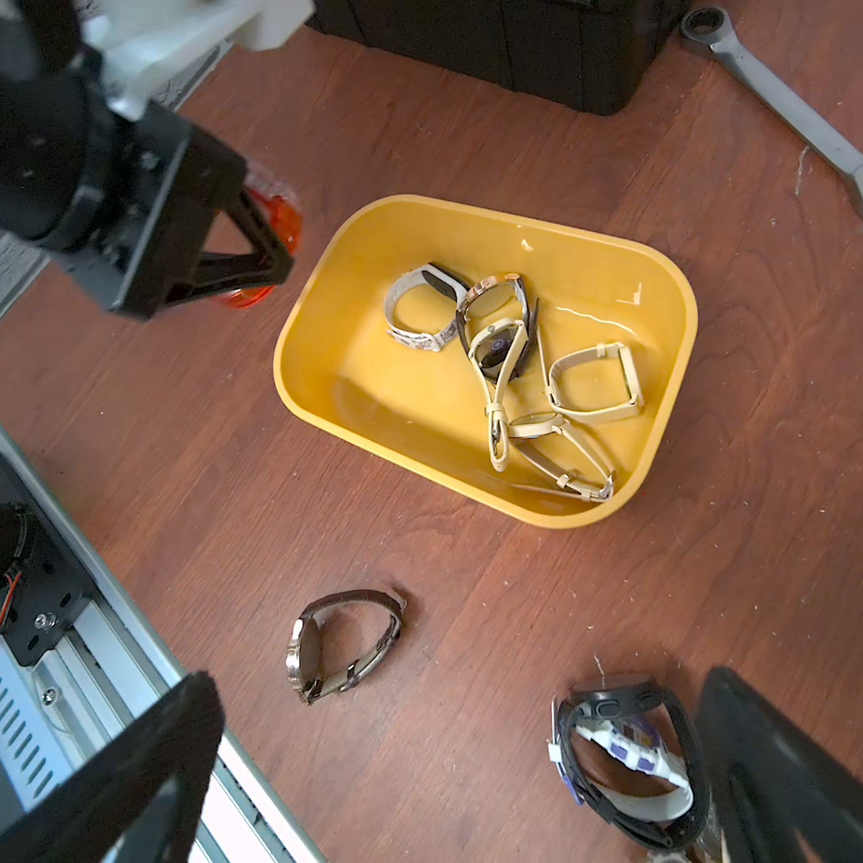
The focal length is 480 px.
Relative to the gripper, is the brown leather-strapped watch @ column 349, row 647 on the left? Reply YES or NO.
Answer: YES
Checking: how far is the brown leather-strapped watch @ column 349, row 647 from my camera right now? Use centimeters. Roughly is fine.
Answer: 31 centimetres
